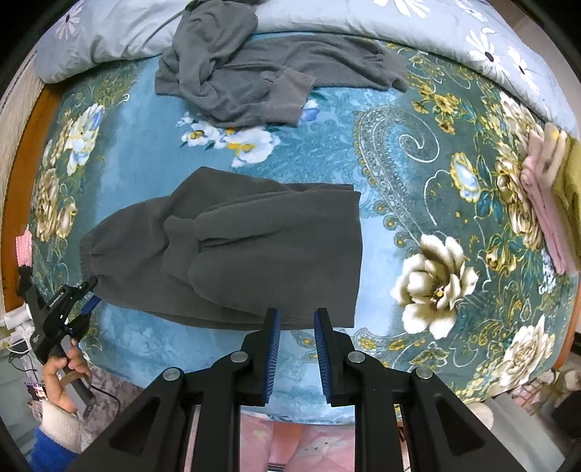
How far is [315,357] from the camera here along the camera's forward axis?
310 millimetres

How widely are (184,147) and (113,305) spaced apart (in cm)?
32.0

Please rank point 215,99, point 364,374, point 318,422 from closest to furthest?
1. point 364,374
2. point 215,99
3. point 318,422

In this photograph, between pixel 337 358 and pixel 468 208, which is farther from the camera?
pixel 468 208

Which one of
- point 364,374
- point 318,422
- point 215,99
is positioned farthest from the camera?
point 318,422

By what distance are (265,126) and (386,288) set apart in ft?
0.992

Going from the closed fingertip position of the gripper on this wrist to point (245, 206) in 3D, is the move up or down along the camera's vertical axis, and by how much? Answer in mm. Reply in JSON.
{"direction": "up", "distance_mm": 91}

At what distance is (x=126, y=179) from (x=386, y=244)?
46.2 cm

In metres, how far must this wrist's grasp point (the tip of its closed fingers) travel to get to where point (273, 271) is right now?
0.136

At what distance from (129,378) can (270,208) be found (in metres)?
0.446

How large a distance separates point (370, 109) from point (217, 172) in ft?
0.852

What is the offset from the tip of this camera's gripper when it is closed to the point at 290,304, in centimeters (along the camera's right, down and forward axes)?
(-0.5, 2.6, 14.6)

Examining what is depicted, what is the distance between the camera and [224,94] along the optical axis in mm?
277

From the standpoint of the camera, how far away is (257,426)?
31.3 centimetres

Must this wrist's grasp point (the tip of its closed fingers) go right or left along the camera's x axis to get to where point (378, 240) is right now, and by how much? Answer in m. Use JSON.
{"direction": "right", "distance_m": 0.117}

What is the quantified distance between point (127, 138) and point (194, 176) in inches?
9.25

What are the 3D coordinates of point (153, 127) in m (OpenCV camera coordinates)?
(-0.267, -0.240, 0.311)

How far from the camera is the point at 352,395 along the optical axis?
0.064 m

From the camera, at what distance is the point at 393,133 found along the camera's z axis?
0.291 meters

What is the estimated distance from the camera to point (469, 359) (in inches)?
11.50

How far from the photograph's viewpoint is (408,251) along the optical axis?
0.969ft

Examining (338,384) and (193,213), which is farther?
(193,213)

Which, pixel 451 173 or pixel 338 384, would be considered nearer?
pixel 338 384

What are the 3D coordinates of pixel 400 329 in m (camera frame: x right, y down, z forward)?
(0.161, 0.113, 0.299)

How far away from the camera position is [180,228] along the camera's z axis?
0.841ft

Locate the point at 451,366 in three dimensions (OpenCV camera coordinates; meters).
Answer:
(0.286, 0.204, 0.295)

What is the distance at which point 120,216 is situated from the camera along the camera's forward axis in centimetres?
27.0
